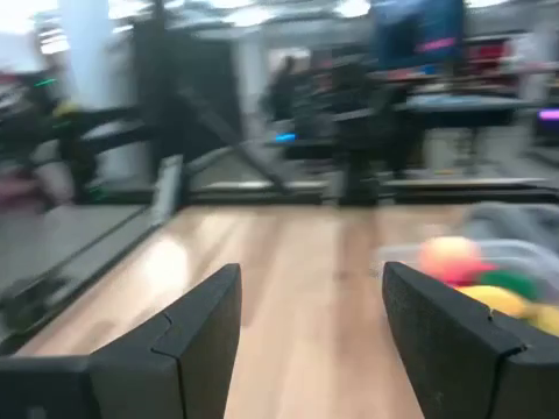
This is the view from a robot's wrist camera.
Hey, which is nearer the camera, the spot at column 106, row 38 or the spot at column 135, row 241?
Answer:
Of the spot at column 106, row 38 and the spot at column 135, row 241, the shallower in depth is the spot at column 135, row 241.
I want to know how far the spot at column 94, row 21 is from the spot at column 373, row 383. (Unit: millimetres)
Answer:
A straight line from the spot at column 94, row 21 to the spot at column 373, row 383 would be 4476 millimetres long.
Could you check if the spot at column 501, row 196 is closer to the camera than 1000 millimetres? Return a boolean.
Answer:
True
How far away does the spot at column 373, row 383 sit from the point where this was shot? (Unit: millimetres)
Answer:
The distance from the camera to the spot at column 373, row 383 is 317 millimetres.
